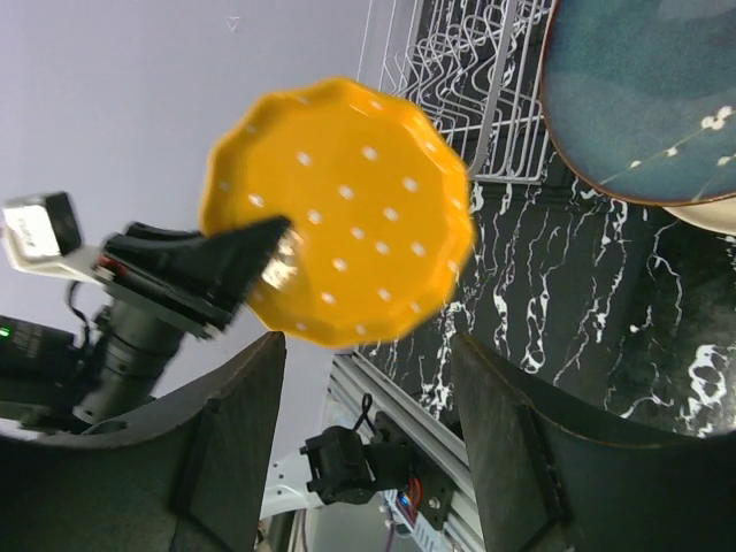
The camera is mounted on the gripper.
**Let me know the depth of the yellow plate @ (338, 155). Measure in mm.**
309 mm

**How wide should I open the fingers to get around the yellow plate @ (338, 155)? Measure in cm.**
15.4 cm

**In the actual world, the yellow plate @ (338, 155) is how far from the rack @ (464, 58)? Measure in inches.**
16.0 in

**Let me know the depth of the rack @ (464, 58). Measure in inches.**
24.2 in

